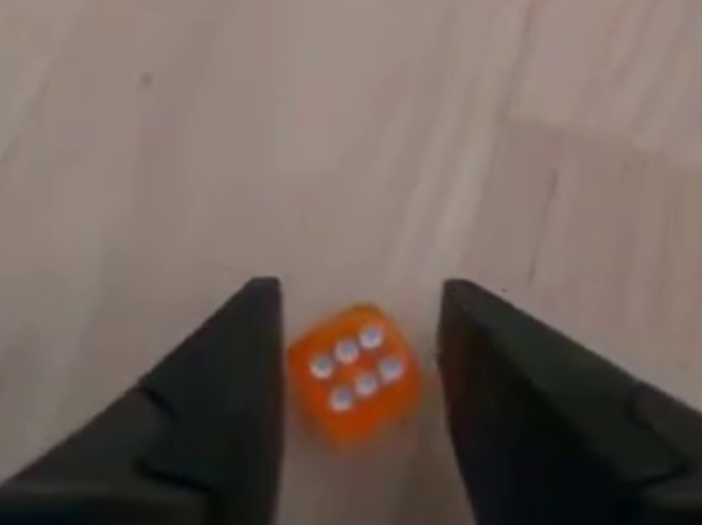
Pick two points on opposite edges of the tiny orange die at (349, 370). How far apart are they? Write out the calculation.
True size ≈ 1.7 cm
Endpoints: (321, 320), (383, 429)
Size in the image = √((383 - 321)² + (429 - 320)²) = 125 px
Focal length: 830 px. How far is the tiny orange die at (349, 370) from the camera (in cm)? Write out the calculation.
Depth = focal length × true size / size in the image = 830 × 1.7 / 125 = 11.3 cm
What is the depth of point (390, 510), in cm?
10.9
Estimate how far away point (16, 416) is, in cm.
11.4
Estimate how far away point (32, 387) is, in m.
0.12
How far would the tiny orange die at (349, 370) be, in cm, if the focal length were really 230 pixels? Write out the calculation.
Depth = focal length × true size / size in the image = 230 × 1.7 / 125 = 3.1 cm
